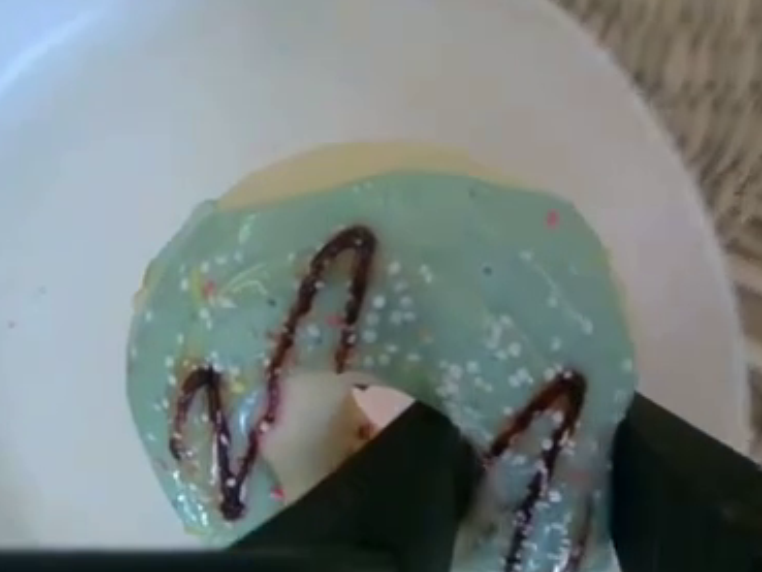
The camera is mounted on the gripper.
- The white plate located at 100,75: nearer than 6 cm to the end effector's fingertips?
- no
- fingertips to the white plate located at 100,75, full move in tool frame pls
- left 8.9 cm, up 5.3 cm and forward 5.6 cm
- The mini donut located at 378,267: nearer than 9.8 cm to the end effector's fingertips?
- yes
